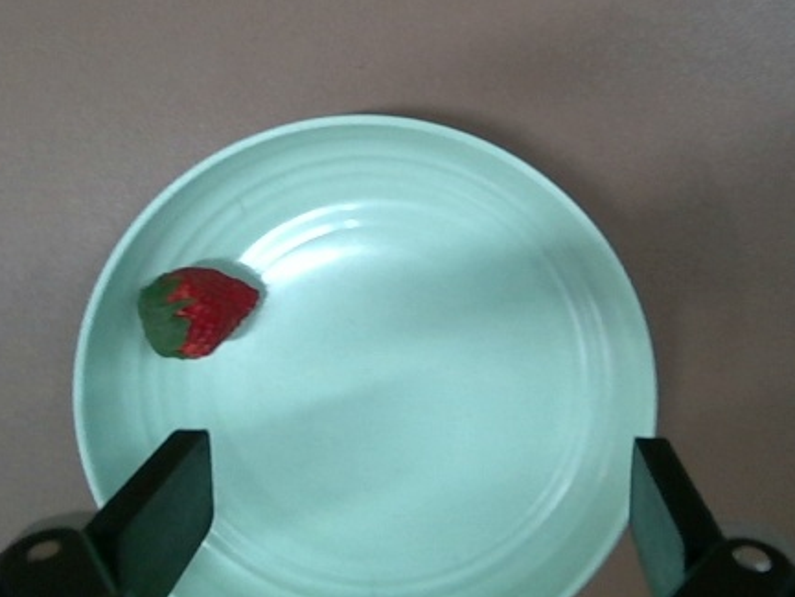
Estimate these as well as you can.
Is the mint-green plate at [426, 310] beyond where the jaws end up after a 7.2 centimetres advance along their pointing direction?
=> yes
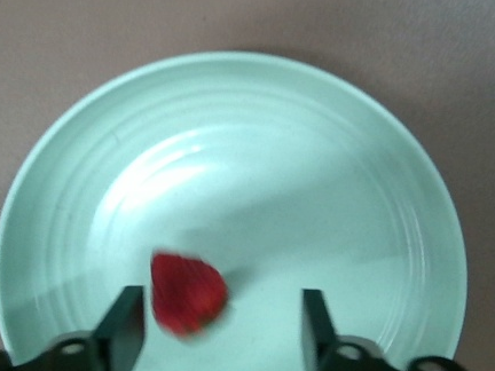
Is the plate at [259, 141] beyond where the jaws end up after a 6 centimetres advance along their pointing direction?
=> no
